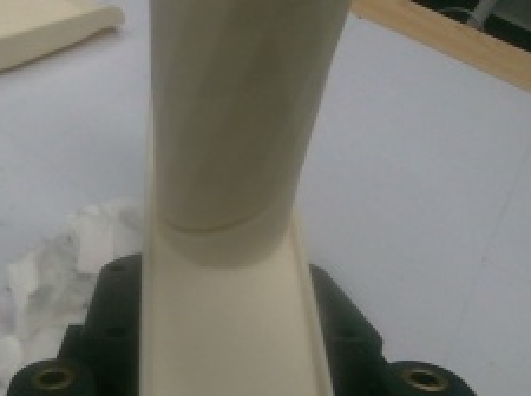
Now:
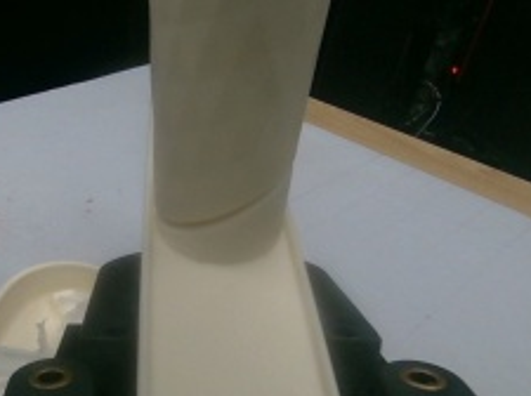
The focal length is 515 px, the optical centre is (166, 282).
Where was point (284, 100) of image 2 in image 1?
moved
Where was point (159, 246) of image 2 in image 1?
moved
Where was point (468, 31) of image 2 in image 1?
out of view
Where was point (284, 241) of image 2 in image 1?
moved
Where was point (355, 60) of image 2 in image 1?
out of view
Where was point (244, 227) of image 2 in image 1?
moved
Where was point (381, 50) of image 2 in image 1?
out of view
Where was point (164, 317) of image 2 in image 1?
moved
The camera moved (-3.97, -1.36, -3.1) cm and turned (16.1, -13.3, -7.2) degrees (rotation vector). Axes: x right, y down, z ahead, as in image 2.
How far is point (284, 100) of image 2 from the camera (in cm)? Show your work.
Match in image 1: it moved, so can't triangulate
Estimated depth ~ 7.7 cm
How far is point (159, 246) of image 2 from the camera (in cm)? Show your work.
Match in image 1: it moved, so can't triangulate
Estimated depth ~ 9.5 cm
